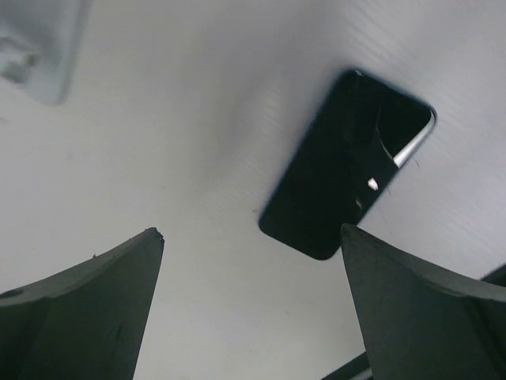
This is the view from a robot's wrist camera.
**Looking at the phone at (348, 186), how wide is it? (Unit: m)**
~0.069 m

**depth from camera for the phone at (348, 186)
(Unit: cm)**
~23.1 cm

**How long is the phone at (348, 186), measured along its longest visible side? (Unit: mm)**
~148 mm

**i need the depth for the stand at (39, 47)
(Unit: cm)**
~24.2 cm

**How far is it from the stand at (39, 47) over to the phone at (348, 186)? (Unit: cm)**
~26.4 cm

